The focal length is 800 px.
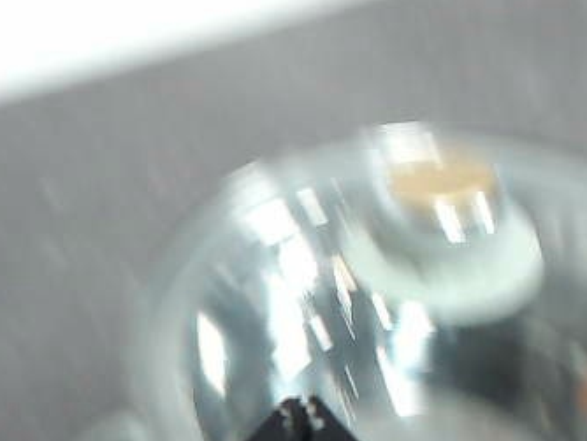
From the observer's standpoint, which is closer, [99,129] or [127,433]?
[127,433]

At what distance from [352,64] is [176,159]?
20.6 centimetres

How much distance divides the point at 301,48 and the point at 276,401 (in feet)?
1.73

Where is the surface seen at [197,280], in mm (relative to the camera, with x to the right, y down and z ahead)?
(-41, 26, 344)

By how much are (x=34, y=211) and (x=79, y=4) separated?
227 mm

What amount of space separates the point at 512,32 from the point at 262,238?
0.51m

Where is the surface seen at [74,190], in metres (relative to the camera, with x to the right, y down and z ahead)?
(-0.176, -0.024, 0.647)

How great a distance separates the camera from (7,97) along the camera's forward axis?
77.0cm

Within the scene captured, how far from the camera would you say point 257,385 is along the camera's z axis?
33.4 cm

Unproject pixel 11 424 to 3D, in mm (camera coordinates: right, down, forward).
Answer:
(-162, 118, 457)

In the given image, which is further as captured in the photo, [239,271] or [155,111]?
[155,111]

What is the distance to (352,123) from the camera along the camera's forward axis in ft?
2.25

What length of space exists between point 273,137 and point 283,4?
21.6cm

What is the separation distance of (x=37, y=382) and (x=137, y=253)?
0.13 meters

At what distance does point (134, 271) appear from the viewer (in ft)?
1.83

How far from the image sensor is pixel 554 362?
350mm

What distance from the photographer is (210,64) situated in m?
0.80

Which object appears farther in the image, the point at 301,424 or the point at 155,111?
the point at 155,111

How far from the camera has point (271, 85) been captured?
0.75m

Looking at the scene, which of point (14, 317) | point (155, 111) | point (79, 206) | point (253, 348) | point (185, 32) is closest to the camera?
point (253, 348)

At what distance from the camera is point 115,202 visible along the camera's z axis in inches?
24.75

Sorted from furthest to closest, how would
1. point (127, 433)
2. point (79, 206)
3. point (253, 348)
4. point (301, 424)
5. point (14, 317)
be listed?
point (79, 206)
point (14, 317)
point (253, 348)
point (127, 433)
point (301, 424)

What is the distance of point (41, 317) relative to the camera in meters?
0.53
